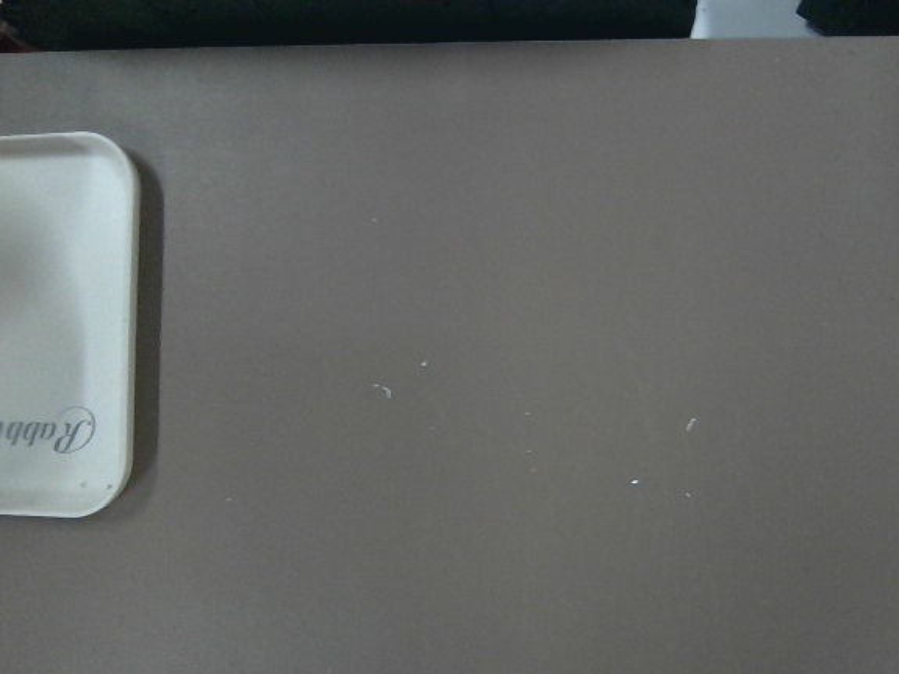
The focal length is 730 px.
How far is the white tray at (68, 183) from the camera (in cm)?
43.3
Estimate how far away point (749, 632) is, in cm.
36.6
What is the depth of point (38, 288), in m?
0.429
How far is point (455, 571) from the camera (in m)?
0.393
